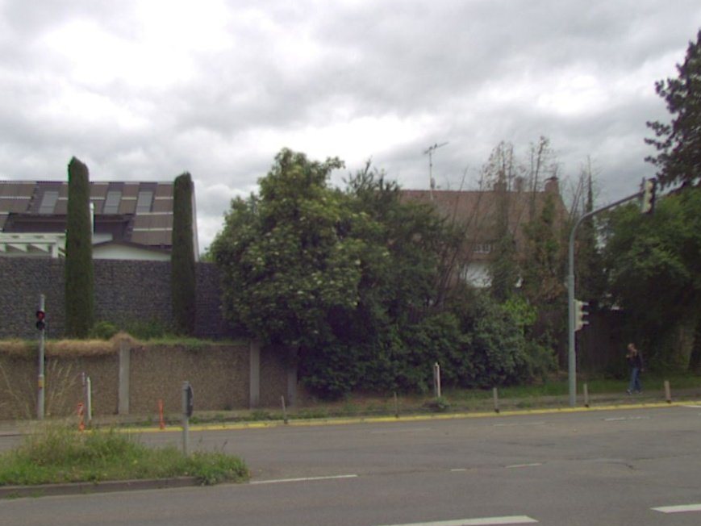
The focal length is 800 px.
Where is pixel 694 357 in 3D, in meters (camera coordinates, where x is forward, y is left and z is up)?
(37.02, -15.40, -4.18)

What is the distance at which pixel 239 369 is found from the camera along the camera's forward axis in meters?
24.9

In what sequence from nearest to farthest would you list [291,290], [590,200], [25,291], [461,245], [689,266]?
[291,290], [25,291], [461,245], [689,266], [590,200]

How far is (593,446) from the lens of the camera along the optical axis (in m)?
13.0

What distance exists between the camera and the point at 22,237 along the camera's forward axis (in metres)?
39.5

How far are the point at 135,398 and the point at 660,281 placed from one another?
2133cm

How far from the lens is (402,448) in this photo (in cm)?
1306

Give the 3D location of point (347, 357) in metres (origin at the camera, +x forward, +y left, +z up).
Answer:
(25.48, 0.11, -2.94)

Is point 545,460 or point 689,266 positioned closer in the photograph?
point 545,460

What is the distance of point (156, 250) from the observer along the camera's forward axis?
48.3m

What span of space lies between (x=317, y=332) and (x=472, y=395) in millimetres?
6924

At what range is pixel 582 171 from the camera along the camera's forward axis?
108 ft

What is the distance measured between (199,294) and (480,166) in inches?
495

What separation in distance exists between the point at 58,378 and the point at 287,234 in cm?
789

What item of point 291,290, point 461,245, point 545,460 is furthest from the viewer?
point 461,245

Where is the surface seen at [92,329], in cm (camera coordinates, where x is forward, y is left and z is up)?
(2510, 824, -204)

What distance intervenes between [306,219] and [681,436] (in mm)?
12877

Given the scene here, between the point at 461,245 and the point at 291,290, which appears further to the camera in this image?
the point at 461,245

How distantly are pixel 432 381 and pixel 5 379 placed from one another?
42.0 feet

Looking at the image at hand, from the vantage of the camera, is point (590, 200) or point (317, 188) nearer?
point (317, 188)

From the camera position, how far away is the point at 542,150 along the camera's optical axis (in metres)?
32.0

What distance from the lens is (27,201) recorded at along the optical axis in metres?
51.4

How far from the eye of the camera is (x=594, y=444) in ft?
43.7
